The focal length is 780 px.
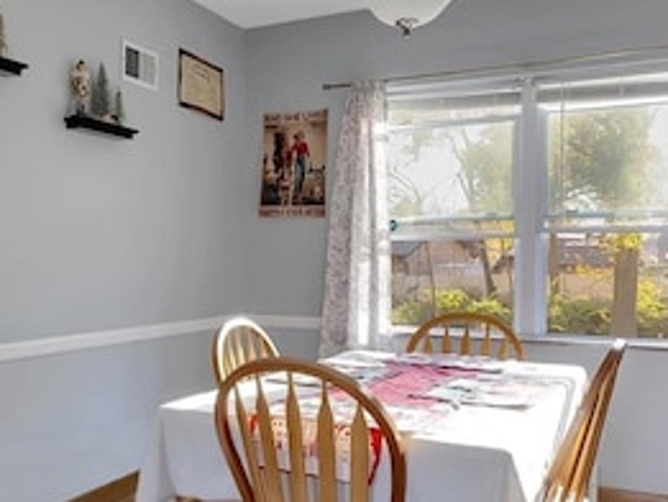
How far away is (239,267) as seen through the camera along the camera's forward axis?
466cm

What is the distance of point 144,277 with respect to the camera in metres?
3.82

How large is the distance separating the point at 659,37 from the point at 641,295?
120cm

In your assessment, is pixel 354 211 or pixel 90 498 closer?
pixel 90 498

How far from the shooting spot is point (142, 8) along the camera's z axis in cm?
374

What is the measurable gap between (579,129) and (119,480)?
2821 mm

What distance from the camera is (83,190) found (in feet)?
11.0

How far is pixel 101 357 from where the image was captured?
3.47 meters

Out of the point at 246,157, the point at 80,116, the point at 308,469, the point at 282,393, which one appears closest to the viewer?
the point at 308,469

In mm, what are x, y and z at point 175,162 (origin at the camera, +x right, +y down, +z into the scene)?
(-852, -465, 4048)

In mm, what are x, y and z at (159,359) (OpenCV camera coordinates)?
(-915, 566, 3942)

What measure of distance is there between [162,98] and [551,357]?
2.33 m

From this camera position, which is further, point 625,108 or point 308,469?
point 625,108

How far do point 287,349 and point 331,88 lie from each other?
151 centimetres

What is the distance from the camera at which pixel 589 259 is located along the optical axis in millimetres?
4069

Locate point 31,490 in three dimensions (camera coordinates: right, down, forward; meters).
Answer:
(-1.24, 0.98, 3.02)

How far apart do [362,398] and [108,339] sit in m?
2.17

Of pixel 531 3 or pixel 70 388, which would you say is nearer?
pixel 70 388

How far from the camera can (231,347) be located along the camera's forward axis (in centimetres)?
268

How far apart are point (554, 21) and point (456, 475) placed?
293cm

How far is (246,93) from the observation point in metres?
4.70

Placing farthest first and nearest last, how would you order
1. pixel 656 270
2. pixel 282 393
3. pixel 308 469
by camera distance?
pixel 656 270 > pixel 282 393 > pixel 308 469

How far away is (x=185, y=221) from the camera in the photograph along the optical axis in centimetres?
415
